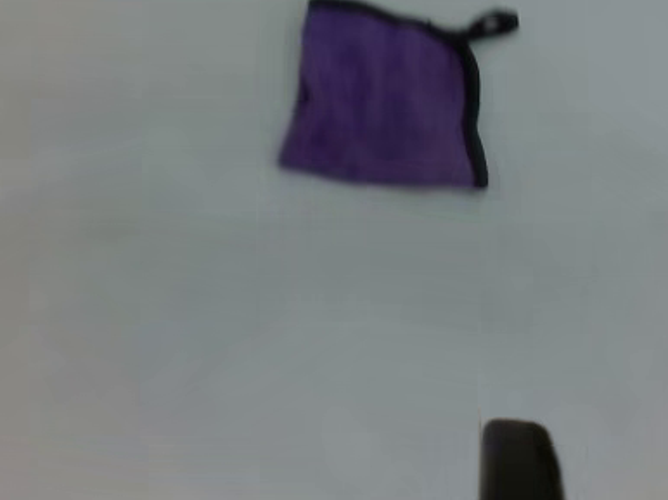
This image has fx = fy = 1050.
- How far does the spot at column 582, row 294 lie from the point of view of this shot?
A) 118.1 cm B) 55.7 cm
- B
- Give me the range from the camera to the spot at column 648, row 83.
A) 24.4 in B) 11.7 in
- A
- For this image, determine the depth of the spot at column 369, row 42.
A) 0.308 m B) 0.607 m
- B
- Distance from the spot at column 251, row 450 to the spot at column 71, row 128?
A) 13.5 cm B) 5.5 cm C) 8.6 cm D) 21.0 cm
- D
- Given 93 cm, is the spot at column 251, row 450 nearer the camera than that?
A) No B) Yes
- B
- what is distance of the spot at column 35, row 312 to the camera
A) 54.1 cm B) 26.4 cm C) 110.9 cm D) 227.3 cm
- A
